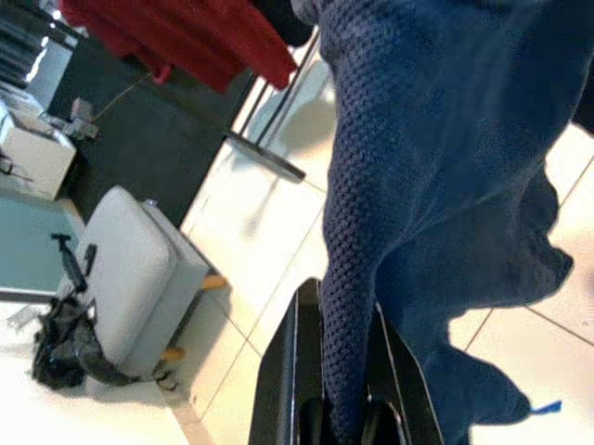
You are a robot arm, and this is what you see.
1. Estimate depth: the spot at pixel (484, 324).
In this image, the depth of the spot at pixel (484, 324) is roughly 0.821m.
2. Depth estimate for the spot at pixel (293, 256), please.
The spot at pixel (293, 256) appears at a camera distance of 1.143m.
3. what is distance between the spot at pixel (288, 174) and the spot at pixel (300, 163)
distance from the spot at pixel (288, 174) to the spot at pixel (300, 163) is roughly 0.054m
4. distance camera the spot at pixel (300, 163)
The spot at pixel (300, 163) lies at roughly 1.212m from the camera.
